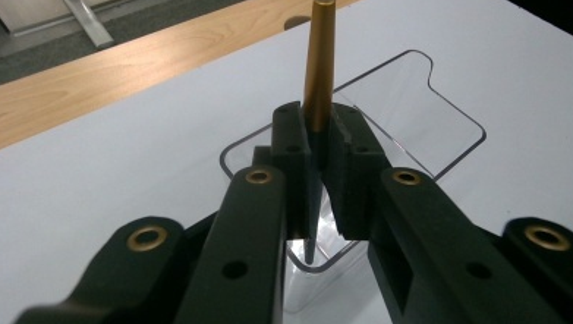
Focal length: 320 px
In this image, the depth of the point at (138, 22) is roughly 1389 millimeters.
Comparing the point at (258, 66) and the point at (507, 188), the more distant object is the point at (258, 66).
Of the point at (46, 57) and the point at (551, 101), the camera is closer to the point at (551, 101).
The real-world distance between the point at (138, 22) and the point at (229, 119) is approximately 1388 millimeters.
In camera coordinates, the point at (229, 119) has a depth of 271 millimeters.
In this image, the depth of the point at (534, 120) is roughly 289 millimeters.
